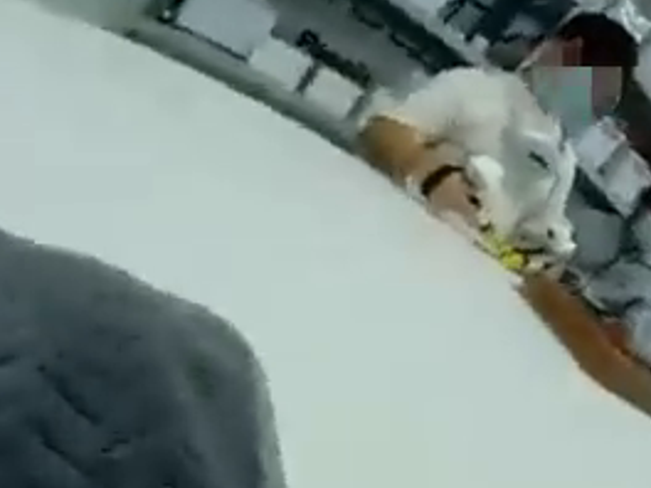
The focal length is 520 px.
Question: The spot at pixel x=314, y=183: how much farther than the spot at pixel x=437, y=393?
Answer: 31.3 cm

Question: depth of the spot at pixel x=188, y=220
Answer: 33.1 cm

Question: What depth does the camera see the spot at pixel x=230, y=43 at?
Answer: 211.2 cm

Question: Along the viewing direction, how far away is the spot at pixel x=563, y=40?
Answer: 109.9 cm

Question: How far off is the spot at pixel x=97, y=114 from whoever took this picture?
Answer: 42.0 cm

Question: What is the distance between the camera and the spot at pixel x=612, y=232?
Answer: 170.4 cm

